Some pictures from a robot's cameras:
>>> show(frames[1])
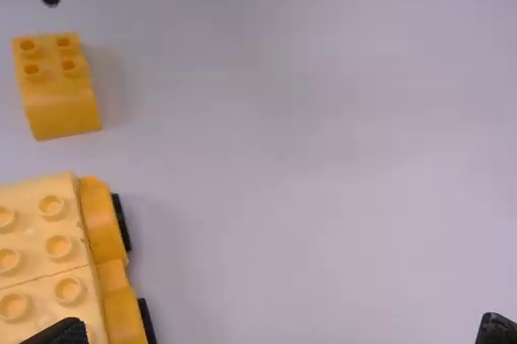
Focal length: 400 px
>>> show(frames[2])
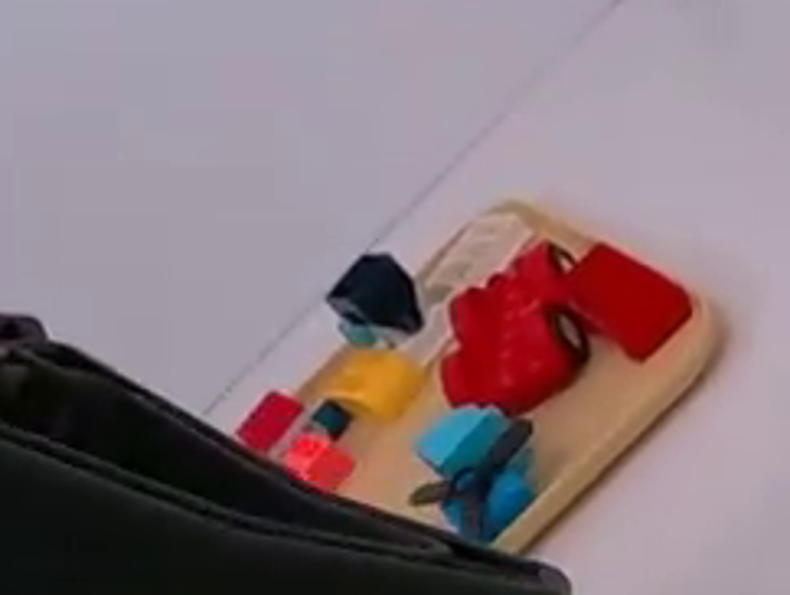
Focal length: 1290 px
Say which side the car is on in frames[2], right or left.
right

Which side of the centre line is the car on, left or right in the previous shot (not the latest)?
left

